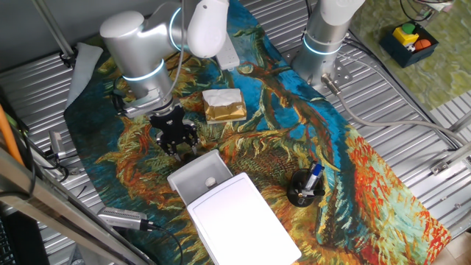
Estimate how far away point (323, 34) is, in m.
1.012
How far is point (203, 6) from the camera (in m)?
0.676
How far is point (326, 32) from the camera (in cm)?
100.2
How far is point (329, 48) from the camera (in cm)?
105.9
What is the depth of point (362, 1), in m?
0.897
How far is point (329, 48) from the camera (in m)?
1.056
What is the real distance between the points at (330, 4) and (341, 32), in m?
0.125
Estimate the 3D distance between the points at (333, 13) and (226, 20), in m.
0.370
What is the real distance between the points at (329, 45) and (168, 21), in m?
0.543
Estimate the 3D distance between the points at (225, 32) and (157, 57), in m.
0.165
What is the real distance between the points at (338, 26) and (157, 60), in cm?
53.8
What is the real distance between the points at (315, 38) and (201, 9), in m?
0.482
